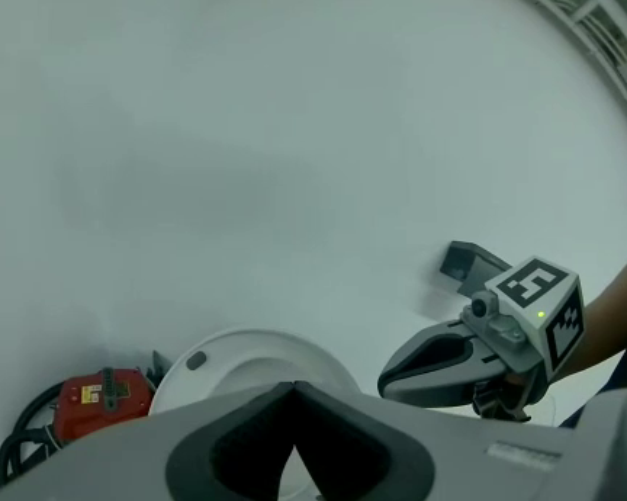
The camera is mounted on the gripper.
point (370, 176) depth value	579 mm
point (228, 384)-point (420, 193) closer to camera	point (228, 384)
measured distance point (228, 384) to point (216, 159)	563 mm
